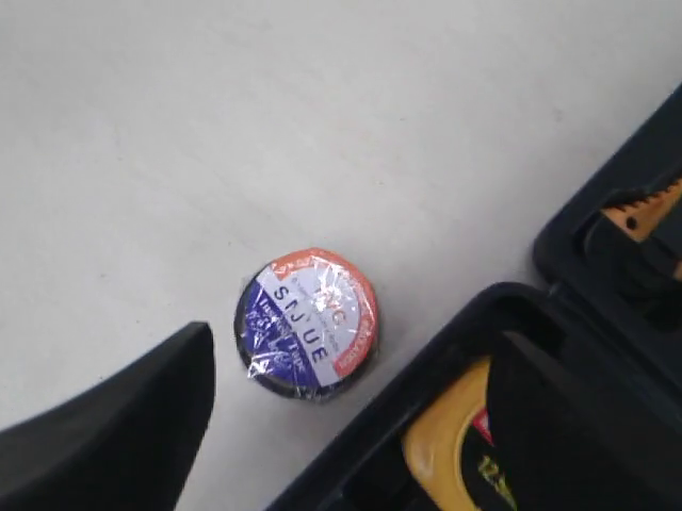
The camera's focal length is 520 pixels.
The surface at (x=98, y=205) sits 21.9cm from the camera.
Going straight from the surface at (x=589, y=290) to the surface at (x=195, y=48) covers 18.5cm.
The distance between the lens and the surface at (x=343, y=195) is 21.4cm.
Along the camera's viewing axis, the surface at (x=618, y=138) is 21.0cm out.
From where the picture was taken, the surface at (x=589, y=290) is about 17.7cm away.
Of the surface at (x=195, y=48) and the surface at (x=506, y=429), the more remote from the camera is the surface at (x=195, y=48).
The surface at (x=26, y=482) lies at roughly 5.5cm from the camera.
